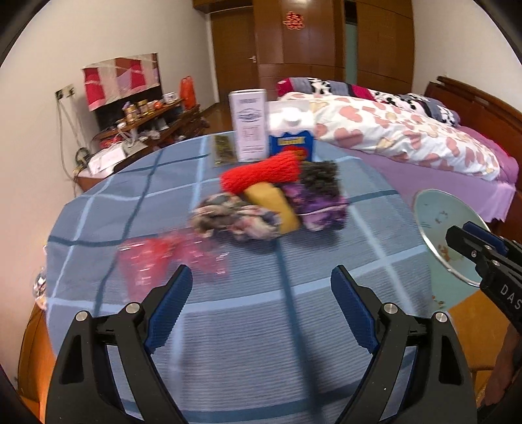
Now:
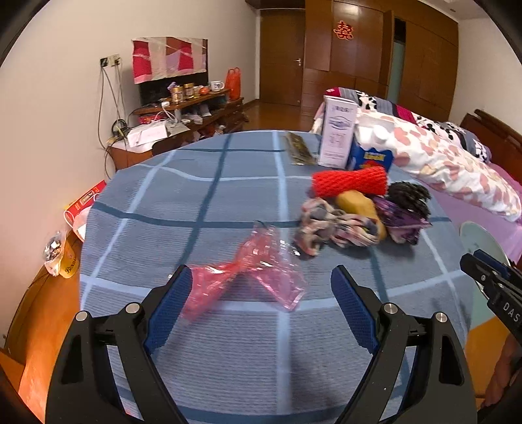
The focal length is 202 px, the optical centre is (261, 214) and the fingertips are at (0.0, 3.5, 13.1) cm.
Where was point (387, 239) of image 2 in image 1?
[300, 228]
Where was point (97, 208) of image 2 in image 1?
[51, 240]
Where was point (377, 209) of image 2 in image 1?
[287, 197]
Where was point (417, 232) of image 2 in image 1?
[338, 214]
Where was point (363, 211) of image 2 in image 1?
[266, 203]
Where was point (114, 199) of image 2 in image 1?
[63, 230]
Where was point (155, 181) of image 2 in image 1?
[92, 209]
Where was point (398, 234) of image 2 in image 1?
[313, 220]
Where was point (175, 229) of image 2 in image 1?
[106, 249]
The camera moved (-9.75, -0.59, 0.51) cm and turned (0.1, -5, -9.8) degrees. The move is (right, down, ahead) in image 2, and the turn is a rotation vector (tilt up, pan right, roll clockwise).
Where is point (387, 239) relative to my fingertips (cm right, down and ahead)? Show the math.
Same point in image 1: (300, 228)
Lens distortion: too large to triangulate
Depth ≈ 22.2 cm
Right of the camera ≈ 16.2 cm
Down from the camera ≈ 3.2 cm
From the fingertips = (right, down, depth) − fingertips = (16.2, 3.2, 22.2) − (0.0, 3.5, 13.1) = (16.2, -0.3, 9.1) cm
Between the fingers? no
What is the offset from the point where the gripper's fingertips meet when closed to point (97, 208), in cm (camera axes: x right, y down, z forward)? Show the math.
Same point in image 1: (51, 240)
Lens distortion: too large to triangulate
Depth ≈ 21.4 cm
Right of the camera ≈ -23.2 cm
Down from the camera ≈ -0.8 cm
From the fingertips = (right, down, depth) − fingertips = (-23.2, -0.8, 21.4) − (0.0, 3.5, 13.1) = (-23.2, -4.3, 8.3) cm
Between the fingers? no
